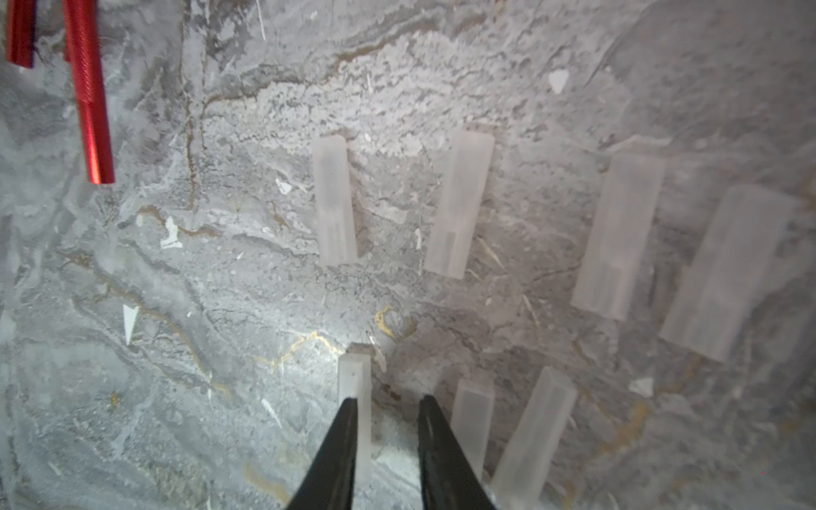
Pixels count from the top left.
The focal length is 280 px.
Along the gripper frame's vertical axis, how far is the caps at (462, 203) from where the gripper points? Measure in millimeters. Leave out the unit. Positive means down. -60
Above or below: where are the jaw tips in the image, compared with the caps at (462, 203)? Below.
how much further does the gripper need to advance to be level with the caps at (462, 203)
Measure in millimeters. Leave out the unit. 25
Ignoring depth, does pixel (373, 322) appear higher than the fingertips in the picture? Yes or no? Yes.
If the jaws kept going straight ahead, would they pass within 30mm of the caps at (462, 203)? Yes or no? No.
